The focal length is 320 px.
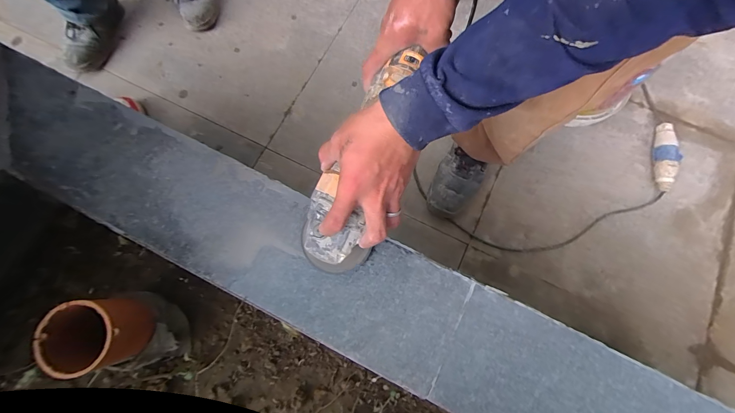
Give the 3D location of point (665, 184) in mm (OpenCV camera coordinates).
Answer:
(764, -56, 825)

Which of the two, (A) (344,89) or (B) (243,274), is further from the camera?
(A) (344,89)

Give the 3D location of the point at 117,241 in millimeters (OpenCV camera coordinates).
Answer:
(-404, 56, 519)

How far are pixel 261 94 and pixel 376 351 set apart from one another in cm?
80.2

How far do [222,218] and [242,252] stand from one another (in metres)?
0.055

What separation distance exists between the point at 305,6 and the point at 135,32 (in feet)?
1.708

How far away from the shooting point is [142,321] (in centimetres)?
43.2

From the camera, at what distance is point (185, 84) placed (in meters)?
0.932

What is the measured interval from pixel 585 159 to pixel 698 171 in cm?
28.3

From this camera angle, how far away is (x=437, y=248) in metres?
0.802

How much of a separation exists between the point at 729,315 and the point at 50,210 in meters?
1.430

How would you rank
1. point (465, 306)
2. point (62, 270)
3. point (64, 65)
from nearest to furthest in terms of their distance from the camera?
1. point (465, 306)
2. point (62, 270)
3. point (64, 65)

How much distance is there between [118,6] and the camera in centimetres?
95.4

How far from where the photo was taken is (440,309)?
0.398m

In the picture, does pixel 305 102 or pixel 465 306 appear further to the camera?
pixel 305 102

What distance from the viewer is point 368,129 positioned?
285mm

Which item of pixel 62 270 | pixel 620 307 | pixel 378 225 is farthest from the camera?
pixel 620 307

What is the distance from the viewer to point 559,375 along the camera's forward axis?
1.240 ft

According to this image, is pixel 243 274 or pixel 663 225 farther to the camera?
pixel 663 225

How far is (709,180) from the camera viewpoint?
0.852 m

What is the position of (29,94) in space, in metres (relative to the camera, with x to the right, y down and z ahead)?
(-0.492, -0.163, 0.469)

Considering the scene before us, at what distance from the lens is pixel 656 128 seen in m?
0.892

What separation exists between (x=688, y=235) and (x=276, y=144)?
1107 millimetres
